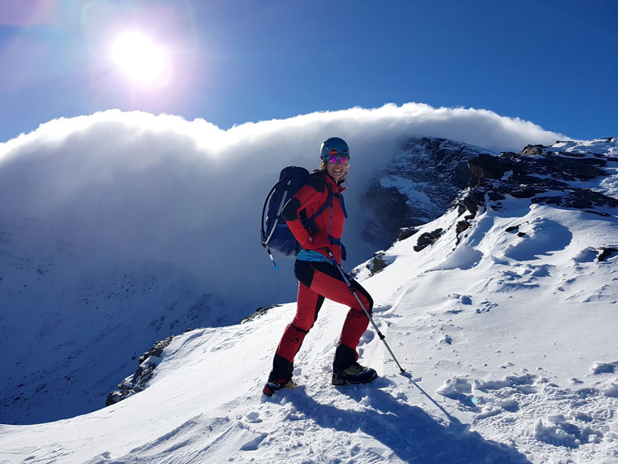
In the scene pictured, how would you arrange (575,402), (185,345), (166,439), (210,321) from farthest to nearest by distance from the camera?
(210,321)
(185,345)
(166,439)
(575,402)

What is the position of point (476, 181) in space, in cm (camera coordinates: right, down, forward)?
(689, -205, 1384)

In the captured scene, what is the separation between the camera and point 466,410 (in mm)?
3078

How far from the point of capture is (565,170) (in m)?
13.5

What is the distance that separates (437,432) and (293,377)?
2331 mm

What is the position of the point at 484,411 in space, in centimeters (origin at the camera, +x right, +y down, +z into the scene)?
(157, 161, 302)

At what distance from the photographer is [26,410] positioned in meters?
38.6

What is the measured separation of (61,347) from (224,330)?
1975 inches

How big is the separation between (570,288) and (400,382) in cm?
369

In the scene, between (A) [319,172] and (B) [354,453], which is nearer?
(B) [354,453]

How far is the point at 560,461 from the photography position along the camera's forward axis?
236 cm

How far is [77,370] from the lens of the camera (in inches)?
1740

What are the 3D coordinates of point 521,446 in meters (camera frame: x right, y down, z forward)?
(1.61, 1.62, 2.55)

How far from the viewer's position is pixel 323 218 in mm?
4359

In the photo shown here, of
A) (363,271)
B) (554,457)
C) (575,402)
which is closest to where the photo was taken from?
(554,457)

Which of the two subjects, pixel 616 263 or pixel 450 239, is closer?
pixel 616 263

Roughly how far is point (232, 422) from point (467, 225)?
10.6 m

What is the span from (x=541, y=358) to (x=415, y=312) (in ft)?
7.71

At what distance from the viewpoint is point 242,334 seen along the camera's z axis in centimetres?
1392

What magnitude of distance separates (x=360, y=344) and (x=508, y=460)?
301 cm

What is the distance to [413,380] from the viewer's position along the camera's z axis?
3.73 meters

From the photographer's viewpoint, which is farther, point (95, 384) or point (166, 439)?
point (95, 384)

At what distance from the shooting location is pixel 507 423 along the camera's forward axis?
2828 mm
